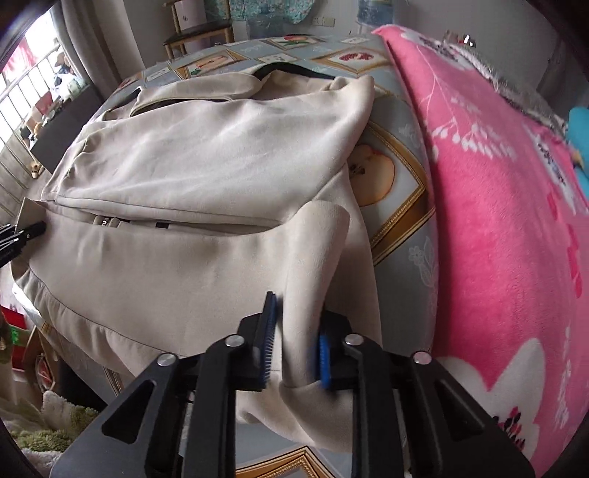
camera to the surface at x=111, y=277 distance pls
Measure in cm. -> 14.1 centimetres
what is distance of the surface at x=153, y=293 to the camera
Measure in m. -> 0.142 metres
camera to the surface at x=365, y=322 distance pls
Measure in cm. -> 11.7 centimetres
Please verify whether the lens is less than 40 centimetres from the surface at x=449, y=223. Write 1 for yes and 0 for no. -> 1
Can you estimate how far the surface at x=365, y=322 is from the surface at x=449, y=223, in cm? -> 13.6 centimetres
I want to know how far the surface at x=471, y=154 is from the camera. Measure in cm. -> 18.1 centimetres
